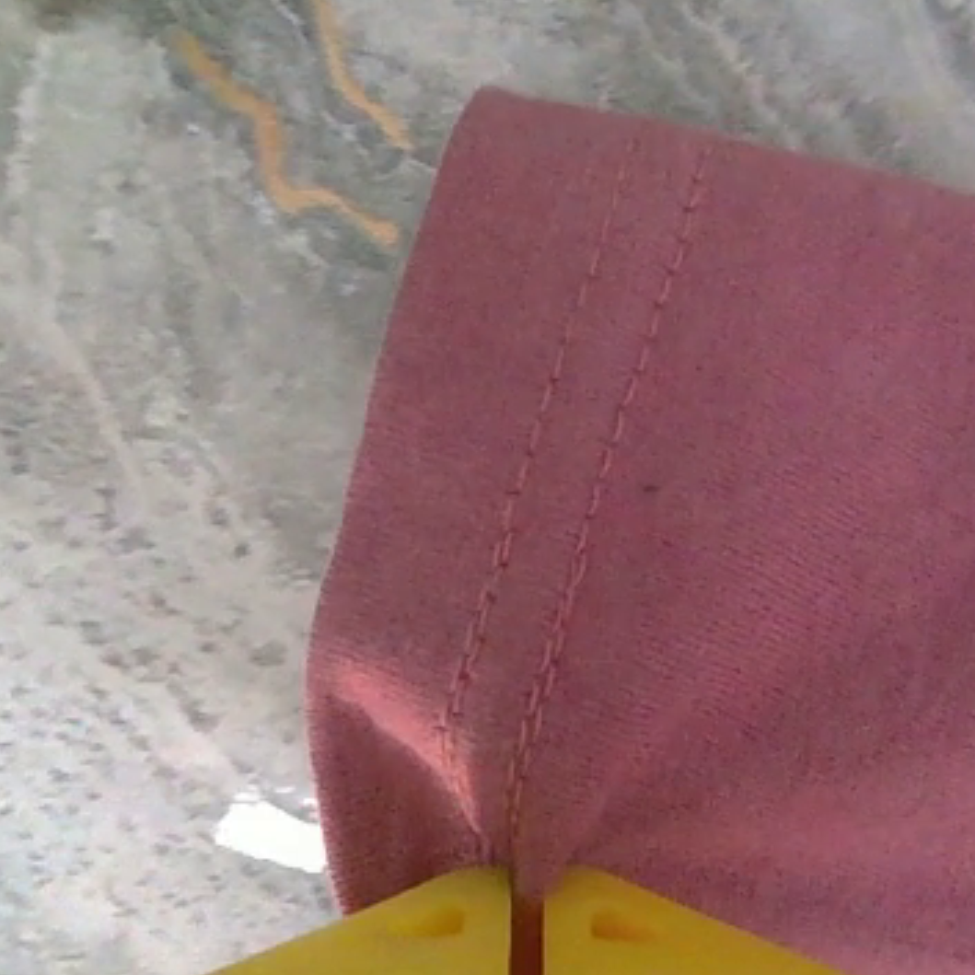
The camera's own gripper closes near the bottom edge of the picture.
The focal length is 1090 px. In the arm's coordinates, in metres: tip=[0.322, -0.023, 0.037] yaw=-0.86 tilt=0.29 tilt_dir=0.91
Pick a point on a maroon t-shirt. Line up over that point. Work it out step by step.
Maroon t-shirt: pixel (915, 551)
Spot straight below the gripper: (531, 880)
Error right in the image ≈ 0.036 m
Error up in the image ≈ 0.031 m
Image right, in the arm's axes = (cos(yaw), sin(yaw)) = (cos(-0.86), sin(-0.86)) = (0.652, -0.758)
Image up, in the arm's axes = (-sin(yaw), cos(yaw)) = (0.758, 0.652)
Move = error right × image right + error up × image up = 0.036 × (0.652, -0.758) + 0.031 × (0.758, 0.652) = (0.047, -0.007) m
New position = tip + move = (0.322, -0.023) + (0.047, -0.007) = (0.369, -0.030) m
Length of the move = √(0.047² + (-0.007)²) = 0.048 m
Lined up before moving (within 0.02 m)? 0.048 ≥ 0.02, so no
